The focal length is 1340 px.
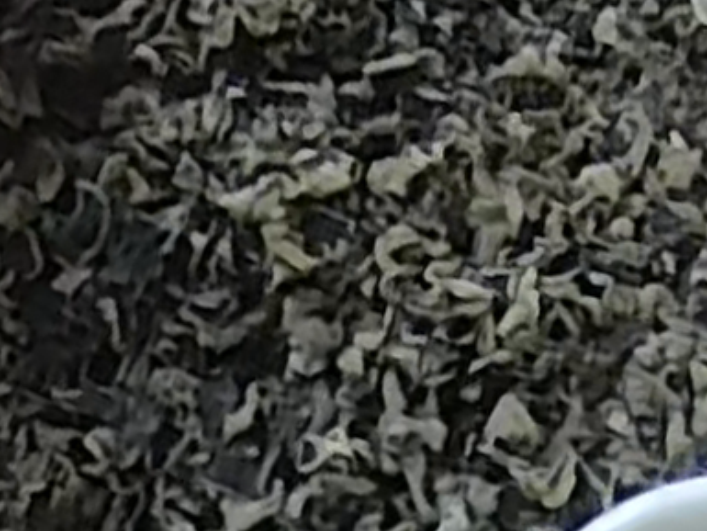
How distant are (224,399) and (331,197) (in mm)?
75

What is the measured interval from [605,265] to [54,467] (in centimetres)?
19.5

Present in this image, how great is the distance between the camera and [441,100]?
1.614ft

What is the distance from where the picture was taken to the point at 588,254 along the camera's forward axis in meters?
0.478

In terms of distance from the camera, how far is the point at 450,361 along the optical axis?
45.0 cm

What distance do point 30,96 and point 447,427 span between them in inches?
6.84

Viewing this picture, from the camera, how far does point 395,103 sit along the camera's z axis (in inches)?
19.22

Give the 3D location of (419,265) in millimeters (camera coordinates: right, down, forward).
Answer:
(23, 0, 462)

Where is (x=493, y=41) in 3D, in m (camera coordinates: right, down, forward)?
(0.058, -0.094, 0.558)

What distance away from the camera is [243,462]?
43.6 centimetres

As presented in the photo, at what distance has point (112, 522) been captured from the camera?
436 mm

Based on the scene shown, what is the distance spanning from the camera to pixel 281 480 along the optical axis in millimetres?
437

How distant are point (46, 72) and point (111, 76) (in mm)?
24

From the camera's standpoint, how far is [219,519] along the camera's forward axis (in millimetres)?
439

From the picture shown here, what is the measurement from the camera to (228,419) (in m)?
0.437

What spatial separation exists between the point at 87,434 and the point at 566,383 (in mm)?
158

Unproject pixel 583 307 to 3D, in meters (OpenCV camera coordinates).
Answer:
(0.079, 0.015, 0.463)

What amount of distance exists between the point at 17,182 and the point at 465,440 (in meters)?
0.169
